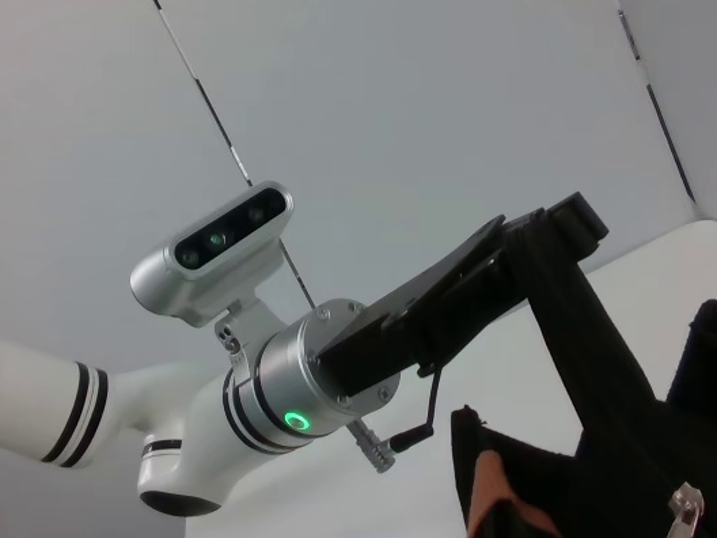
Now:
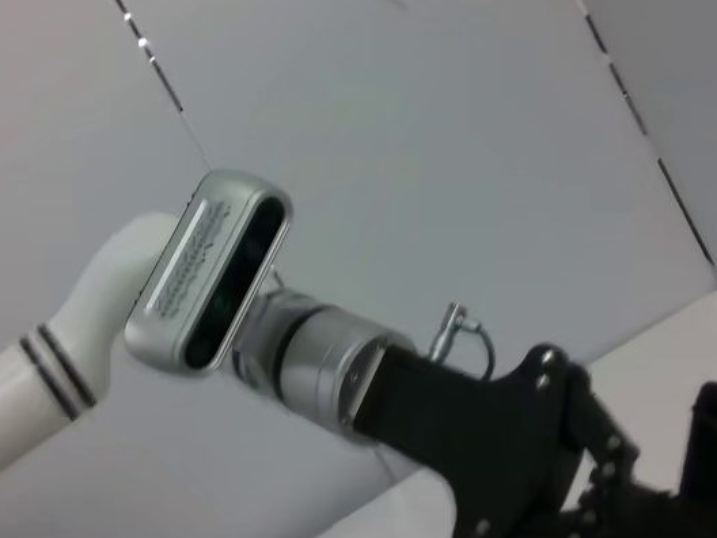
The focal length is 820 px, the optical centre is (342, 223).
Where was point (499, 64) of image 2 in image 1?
out of view
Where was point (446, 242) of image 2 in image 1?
[426, 157]
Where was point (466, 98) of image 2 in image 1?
[459, 7]
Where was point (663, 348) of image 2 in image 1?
[634, 277]
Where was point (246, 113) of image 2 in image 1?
[227, 6]
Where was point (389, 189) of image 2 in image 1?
[371, 98]
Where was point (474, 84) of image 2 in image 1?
out of view
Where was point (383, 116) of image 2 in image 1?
[371, 19]
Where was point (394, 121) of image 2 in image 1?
[382, 26]
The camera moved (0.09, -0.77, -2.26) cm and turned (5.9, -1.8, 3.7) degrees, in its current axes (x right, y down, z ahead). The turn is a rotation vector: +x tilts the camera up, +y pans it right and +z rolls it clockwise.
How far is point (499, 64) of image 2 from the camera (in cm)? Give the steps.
Match in image 1: out of view, so can't triangulate
Estimated depth: about 84.1 cm
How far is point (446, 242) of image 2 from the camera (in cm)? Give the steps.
Match in image 1: (426, 157)
Lens distortion: small
With the camera's turn undone = (426, 157) rotated by (-5.9, 1.8, -3.7) degrees = (450, 235)
Parallax in y = 235 - 242 = -7 px, too small to triangulate
Estimated depth: about 84.8 cm
